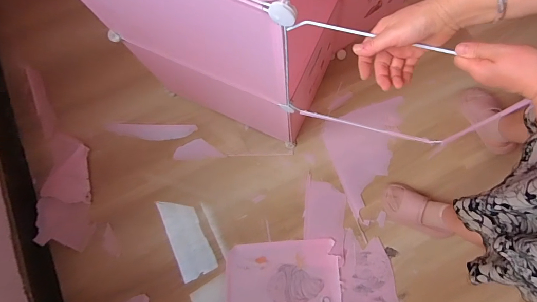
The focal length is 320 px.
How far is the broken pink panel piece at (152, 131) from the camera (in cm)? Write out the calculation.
Endpoints: (107, 129), (196, 131)
Actual span ≈ 30.2 cm
Apparent span = √((196 − 107)² + (131 − 129)²) = 89 px
Distance from the camera = focal length × actual span ÷ apparent span = 320 × 30.2 ÷ 89 = 108.6 cm
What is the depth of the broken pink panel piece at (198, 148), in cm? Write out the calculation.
Endpoints: (173, 157), (221, 152)
Actual span ≈ 16.2 cm
Apparent span = √((221 − 173)² + (157 − 152)²) = 48 px
Distance from the camera = focal length × actual span ÷ apparent span = 320 × 16.2 ÷ 48 = 108.0 cm
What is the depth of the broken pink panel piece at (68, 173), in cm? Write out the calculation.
Endpoints: (79, 144), (79, 203)
Actual span ≈ 19.3 cm
Apparent span = 203 − 144 = 59 px
Distance from the camera = focal length × actual span ÷ apparent span = 320 × 19.3 ÷ 59 = 104.7 cm
